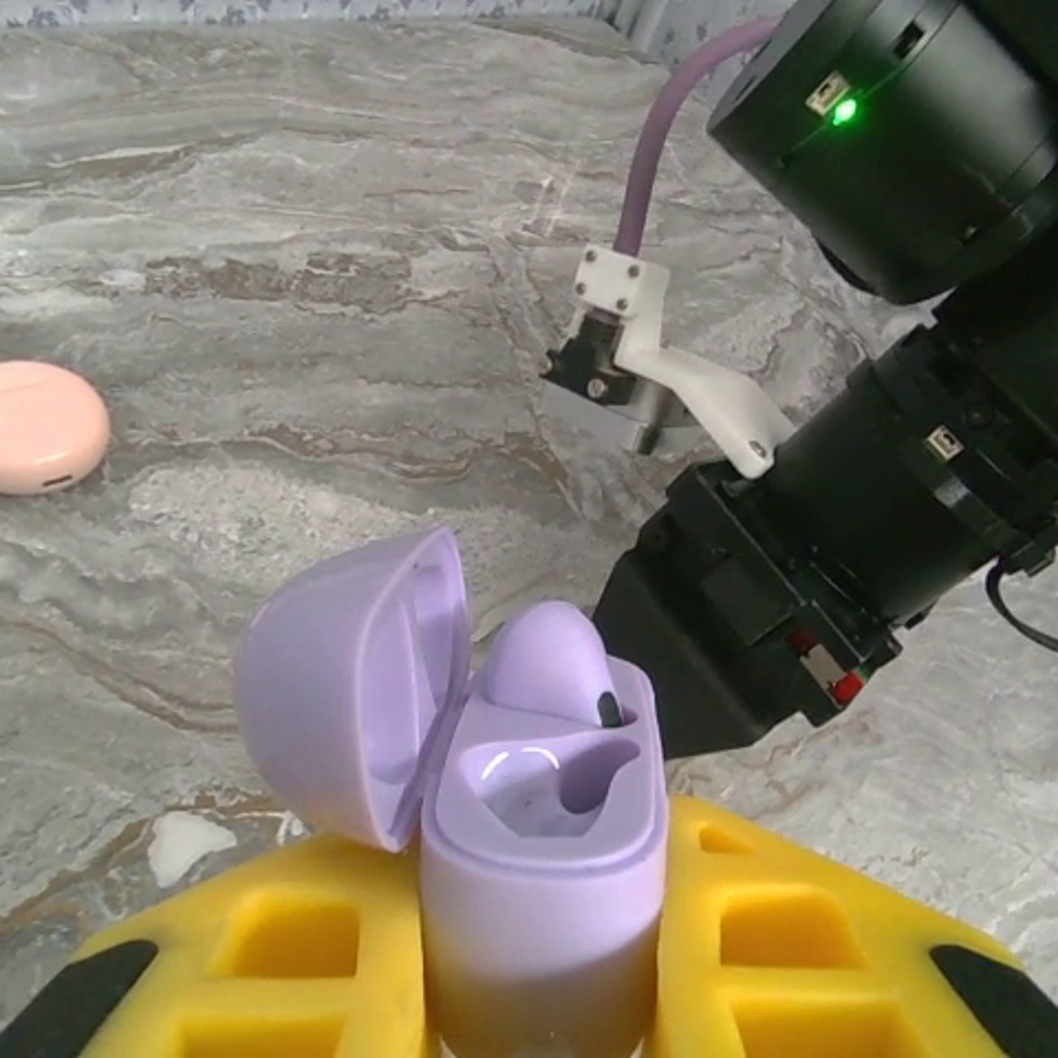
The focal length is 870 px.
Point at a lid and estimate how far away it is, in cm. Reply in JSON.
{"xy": [351, 660], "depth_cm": 6.3}
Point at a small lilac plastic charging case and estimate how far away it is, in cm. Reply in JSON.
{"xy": [371, 732], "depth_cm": 6.4}
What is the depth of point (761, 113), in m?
0.16
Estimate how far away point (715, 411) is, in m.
0.21
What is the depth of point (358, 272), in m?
0.40
